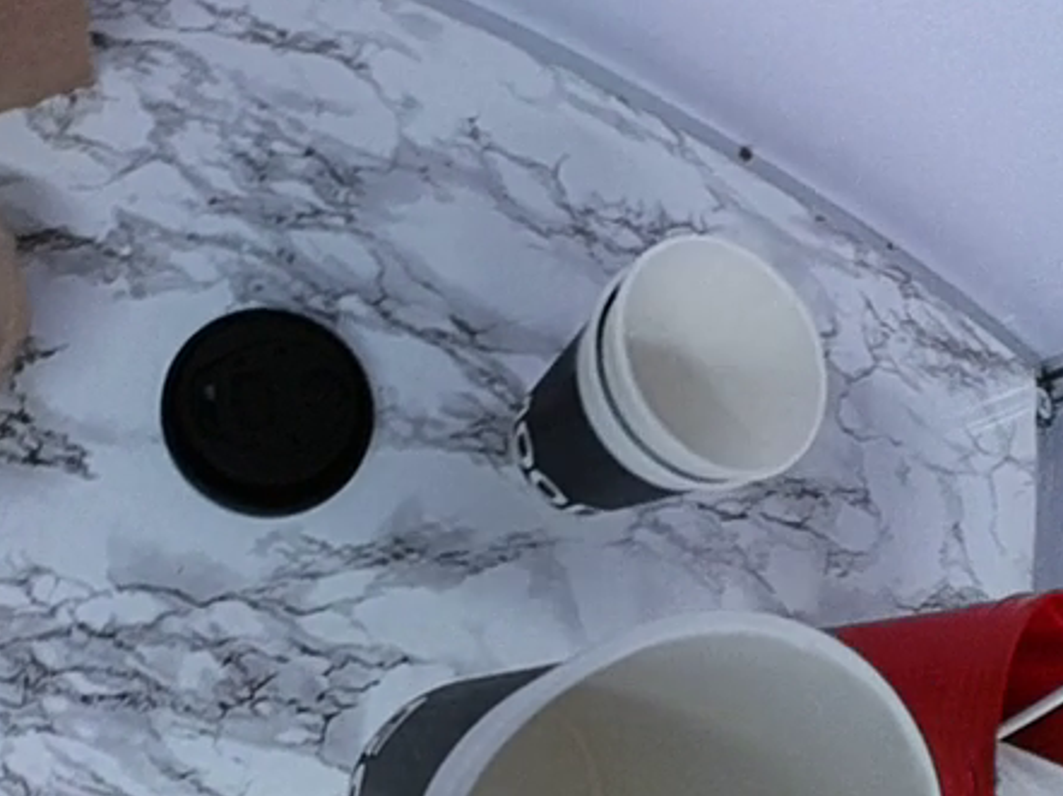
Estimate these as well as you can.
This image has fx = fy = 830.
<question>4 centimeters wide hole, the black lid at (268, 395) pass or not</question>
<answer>nope</answer>
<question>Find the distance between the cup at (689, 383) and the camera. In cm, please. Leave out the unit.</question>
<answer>26.4</answer>
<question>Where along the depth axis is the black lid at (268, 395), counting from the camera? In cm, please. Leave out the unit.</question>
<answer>33.1</answer>
